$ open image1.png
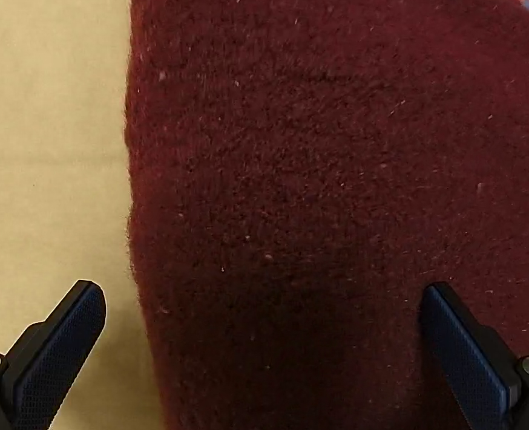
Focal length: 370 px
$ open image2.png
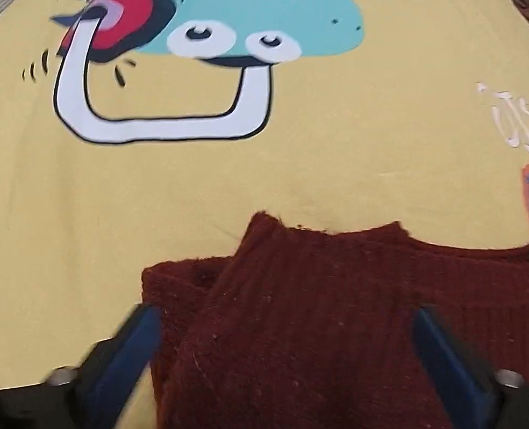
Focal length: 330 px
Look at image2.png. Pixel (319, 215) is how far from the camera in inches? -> About 9.6 inches from the camera.
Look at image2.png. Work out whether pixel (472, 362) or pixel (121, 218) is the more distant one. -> It's pixel (121, 218).
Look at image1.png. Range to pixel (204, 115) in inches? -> About 4.6 inches.
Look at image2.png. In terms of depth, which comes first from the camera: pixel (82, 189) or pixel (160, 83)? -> Pixel (82, 189) is the nearer one.
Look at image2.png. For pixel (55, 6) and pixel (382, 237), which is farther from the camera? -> Farther: pixel (55, 6)
